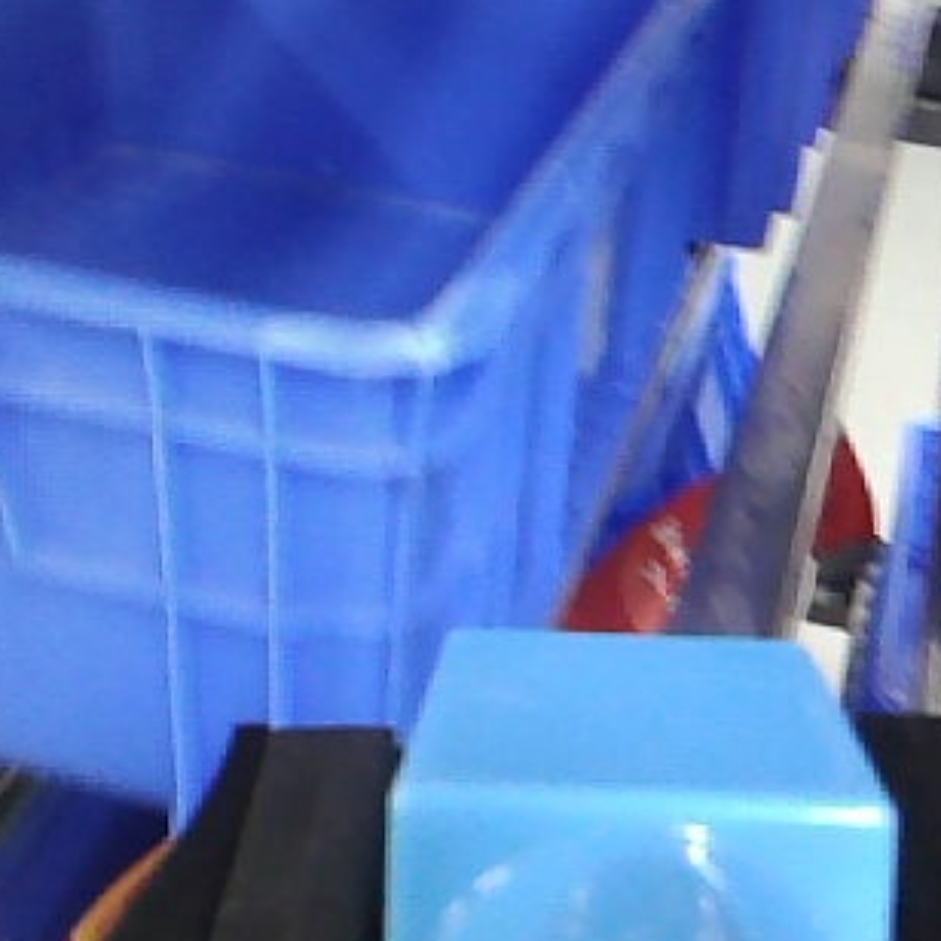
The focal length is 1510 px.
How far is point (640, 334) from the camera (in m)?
0.631
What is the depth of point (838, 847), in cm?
9.0
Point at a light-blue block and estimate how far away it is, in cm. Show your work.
Location: (606, 792)
Endpoints: (393, 841), (897, 844)
Size in the image = sqrt((897 - 393)^2 + (844 - 841)^2) = 504 px
Real size: about 3.0 cm
Distance from the camera = focal length * real size / size in the image = 1510 * 3.0 / 504 = 9.0 cm
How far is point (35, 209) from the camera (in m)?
0.708
